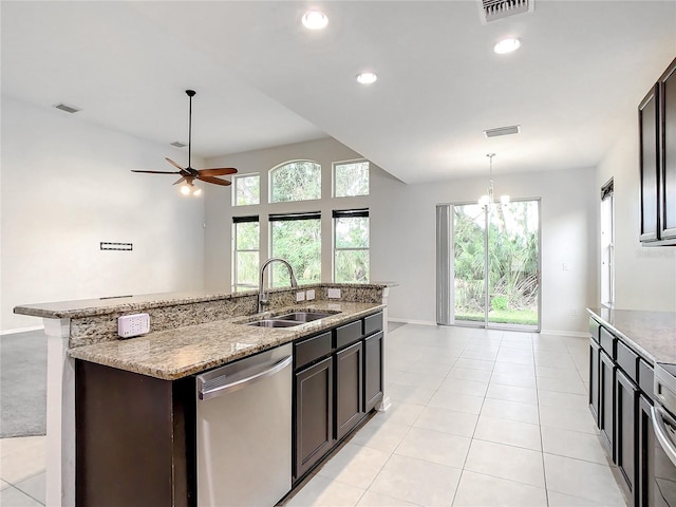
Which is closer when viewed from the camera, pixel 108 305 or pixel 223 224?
pixel 108 305

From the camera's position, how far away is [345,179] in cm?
762

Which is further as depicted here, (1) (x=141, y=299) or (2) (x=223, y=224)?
(2) (x=223, y=224)

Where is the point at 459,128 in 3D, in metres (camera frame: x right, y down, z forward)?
(1.32, -1.35, 3.97)

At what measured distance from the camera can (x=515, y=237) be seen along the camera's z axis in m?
6.38

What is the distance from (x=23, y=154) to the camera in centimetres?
576

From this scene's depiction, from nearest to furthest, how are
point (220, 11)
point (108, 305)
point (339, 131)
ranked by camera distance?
point (108, 305) → point (220, 11) → point (339, 131)

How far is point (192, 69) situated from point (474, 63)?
137 inches

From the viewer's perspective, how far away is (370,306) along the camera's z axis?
115 inches

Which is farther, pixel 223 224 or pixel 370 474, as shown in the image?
pixel 223 224

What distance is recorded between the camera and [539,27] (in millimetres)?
2244

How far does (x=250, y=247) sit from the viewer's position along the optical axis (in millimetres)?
8625

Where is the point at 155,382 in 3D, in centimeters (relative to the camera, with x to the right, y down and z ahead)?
(-67, 47, 135)

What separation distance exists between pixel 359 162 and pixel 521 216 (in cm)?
319

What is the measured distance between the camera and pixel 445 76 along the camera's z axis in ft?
9.38

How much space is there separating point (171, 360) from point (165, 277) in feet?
23.9

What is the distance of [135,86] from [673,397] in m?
6.12

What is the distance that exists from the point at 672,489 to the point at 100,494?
216 cm

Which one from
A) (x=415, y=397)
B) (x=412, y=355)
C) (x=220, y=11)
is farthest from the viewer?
(x=412, y=355)

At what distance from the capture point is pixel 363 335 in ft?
8.93

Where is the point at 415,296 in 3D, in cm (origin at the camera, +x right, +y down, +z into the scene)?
(148, 82, 701)

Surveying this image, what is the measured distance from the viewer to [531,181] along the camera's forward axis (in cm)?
615

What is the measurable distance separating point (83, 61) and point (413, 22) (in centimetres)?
427
